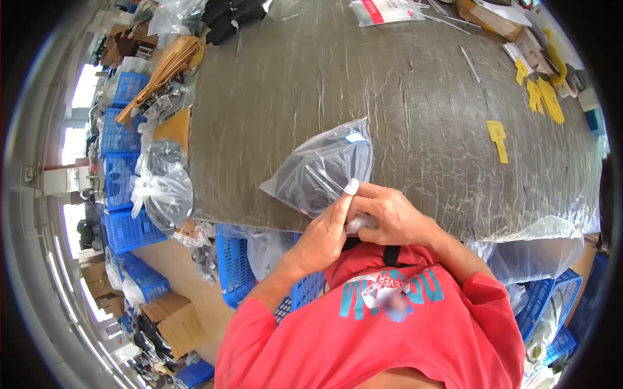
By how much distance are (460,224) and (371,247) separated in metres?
0.206

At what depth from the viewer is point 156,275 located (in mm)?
2219

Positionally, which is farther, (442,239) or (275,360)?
(442,239)

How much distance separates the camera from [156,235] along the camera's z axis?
1773 mm

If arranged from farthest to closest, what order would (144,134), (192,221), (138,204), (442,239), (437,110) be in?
(144,134)
(192,221)
(138,204)
(437,110)
(442,239)

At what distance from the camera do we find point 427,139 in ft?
1.081

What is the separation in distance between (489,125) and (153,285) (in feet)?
11.016

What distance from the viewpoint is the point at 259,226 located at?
47.9cm

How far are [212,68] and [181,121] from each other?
22.5 centimetres

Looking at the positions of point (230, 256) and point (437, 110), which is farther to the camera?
point (230, 256)

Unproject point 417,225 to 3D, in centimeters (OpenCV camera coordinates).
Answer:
(14.7, 3.1, 24.4)

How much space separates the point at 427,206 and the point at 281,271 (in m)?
0.297

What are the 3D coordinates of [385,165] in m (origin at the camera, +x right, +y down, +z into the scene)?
(0.147, -0.074, 0.367)

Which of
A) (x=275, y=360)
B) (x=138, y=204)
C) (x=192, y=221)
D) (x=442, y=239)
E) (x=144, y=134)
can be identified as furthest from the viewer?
(x=144, y=134)

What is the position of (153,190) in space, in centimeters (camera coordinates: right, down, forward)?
(-49.2, -4.1, 48.4)

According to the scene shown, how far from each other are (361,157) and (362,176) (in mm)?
33

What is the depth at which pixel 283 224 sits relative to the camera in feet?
1.490

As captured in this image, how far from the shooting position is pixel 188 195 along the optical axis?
529 millimetres

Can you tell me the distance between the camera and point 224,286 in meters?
0.855

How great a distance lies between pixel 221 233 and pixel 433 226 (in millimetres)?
822

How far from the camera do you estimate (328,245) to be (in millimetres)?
282

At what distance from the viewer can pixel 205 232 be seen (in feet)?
3.044

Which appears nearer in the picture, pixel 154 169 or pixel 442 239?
pixel 442 239
